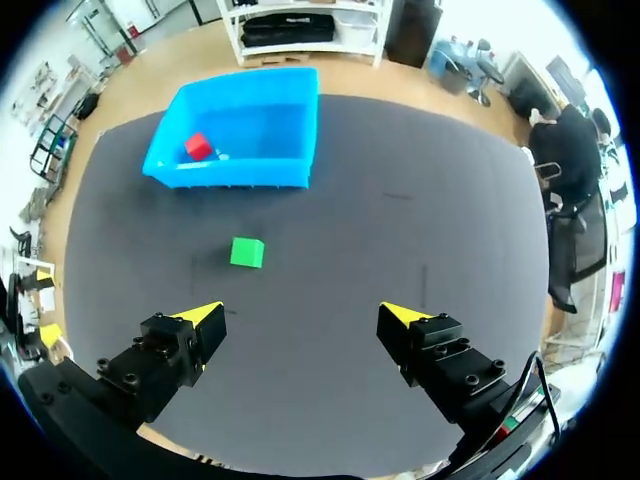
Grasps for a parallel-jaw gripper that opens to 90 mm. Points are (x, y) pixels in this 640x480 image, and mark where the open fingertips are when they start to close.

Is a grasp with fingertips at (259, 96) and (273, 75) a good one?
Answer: Yes

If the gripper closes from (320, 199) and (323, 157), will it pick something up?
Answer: No

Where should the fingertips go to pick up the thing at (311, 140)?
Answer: [[227, 195], [235, 156]]

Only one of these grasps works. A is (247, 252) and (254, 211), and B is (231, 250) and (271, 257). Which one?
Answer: B

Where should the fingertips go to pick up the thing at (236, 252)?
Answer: [[247, 274], [255, 233]]

